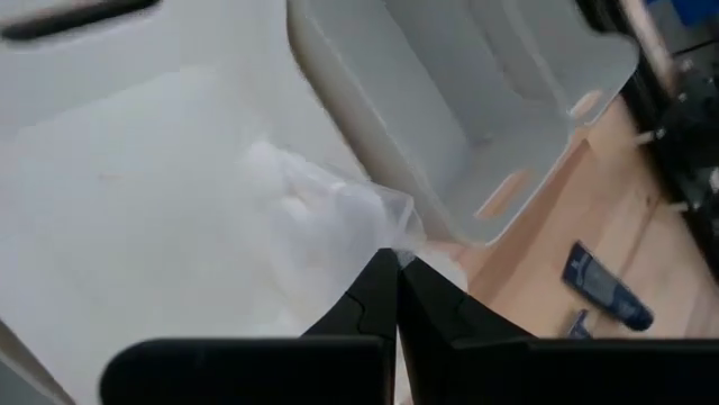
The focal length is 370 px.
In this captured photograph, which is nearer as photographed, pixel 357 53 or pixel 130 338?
pixel 130 338

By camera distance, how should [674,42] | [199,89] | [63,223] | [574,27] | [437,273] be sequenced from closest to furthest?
[437,273]
[63,223]
[199,89]
[574,27]
[674,42]

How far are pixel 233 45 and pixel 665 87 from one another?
0.562 metres

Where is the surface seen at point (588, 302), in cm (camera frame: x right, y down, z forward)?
(22.2, 9.4, 35.4)

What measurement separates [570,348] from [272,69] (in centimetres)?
18.2

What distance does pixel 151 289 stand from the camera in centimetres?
17.7

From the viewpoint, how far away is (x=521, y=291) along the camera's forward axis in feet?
1.018

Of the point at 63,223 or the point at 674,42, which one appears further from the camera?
the point at 674,42

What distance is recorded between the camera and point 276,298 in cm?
20.2

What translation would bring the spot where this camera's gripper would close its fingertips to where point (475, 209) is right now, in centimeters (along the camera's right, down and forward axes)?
(6.2, -1.7, 12.2)

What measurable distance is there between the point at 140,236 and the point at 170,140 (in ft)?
0.171

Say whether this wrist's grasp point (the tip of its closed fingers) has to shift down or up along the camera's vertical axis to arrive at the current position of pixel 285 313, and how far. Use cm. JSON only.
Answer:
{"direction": "down", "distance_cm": 4.1}

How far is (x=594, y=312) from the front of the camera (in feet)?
1.170

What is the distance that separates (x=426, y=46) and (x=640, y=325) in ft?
1.091

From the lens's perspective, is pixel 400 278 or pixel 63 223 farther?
pixel 63 223

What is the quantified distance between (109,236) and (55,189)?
0.030 metres

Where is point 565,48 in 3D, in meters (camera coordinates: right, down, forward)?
(0.191, -0.147, 0.339)

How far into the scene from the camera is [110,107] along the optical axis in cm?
17.9

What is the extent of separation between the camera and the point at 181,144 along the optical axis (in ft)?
0.635

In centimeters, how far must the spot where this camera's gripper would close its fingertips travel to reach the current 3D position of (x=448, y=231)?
7.4

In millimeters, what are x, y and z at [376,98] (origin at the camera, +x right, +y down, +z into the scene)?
(10, -78, 264)

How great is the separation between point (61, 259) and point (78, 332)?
34 millimetres

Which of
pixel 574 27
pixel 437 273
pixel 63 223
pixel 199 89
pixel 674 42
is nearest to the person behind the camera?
pixel 437 273

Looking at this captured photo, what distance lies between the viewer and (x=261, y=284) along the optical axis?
20.1cm

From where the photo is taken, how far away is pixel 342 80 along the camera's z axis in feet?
0.537

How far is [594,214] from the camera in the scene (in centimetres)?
38.5

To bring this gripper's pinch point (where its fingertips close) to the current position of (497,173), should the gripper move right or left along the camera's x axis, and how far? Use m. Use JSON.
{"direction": "right", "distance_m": 0.087}
